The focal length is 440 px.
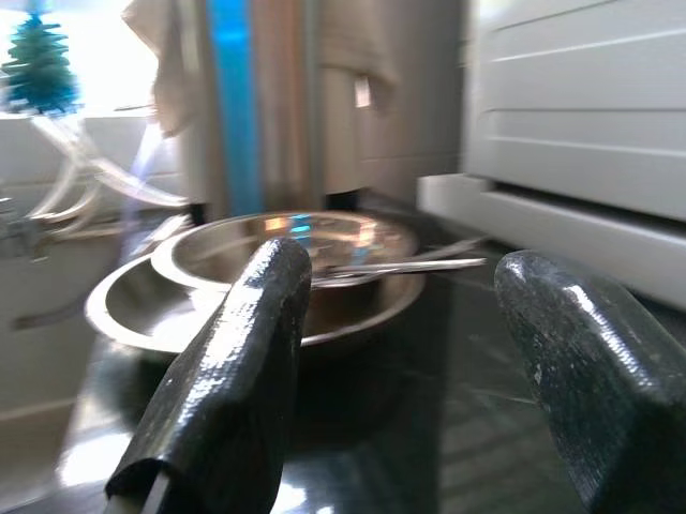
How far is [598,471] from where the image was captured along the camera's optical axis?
2.54 inches

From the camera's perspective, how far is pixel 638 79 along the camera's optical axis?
336 mm

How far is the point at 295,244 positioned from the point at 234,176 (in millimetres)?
293

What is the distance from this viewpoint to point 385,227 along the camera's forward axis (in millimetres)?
274

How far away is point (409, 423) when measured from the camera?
7.32 inches

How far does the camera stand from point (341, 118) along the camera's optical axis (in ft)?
1.60

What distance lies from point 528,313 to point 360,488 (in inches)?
4.23

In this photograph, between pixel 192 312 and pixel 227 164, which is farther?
pixel 227 164

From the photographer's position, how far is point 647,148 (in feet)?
1.10

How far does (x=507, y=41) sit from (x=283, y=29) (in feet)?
0.84

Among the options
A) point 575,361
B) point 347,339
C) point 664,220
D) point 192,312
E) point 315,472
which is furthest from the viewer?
point 664,220

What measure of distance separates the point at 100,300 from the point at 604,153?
399mm

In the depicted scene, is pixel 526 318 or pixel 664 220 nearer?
pixel 526 318

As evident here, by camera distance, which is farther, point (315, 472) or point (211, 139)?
point (211, 139)

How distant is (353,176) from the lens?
0.52 m

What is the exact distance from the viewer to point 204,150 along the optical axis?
14.58 inches

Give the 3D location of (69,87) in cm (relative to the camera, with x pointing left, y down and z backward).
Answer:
(24.9, -14.4, -38.3)

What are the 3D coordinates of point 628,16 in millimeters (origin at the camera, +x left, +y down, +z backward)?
(-223, -183, -339)

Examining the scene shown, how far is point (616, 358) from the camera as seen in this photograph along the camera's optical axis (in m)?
0.06

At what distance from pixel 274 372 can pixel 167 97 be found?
425 mm

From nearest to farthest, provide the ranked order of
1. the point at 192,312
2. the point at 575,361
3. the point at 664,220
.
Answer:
the point at 575,361, the point at 192,312, the point at 664,220

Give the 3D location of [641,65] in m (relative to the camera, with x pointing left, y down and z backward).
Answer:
(-0.230, -0.142, -0.333)

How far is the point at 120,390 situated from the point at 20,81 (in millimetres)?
316
